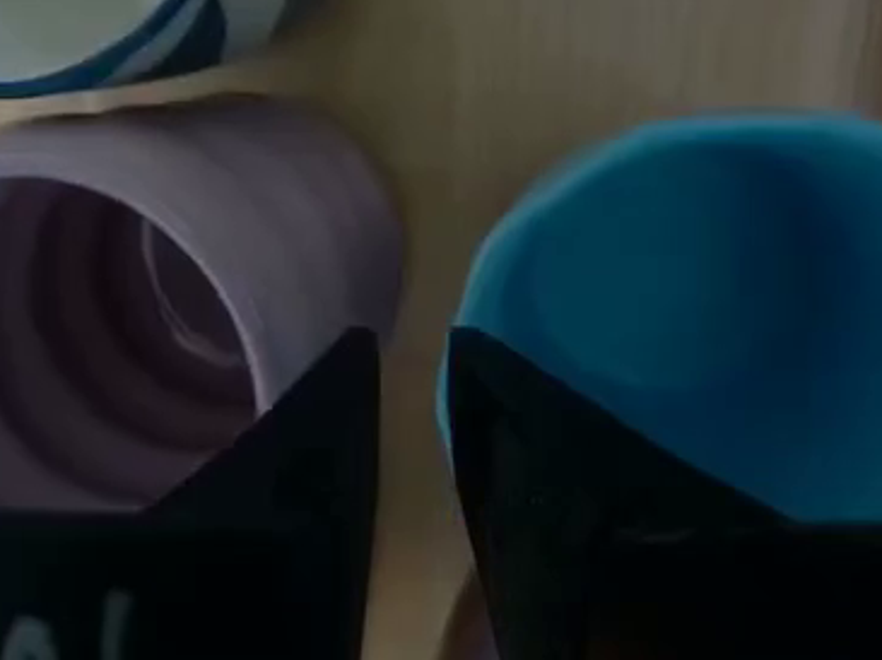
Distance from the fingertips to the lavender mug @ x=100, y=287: 9.5 cm.
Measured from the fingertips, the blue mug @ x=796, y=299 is 8.1 cm away.
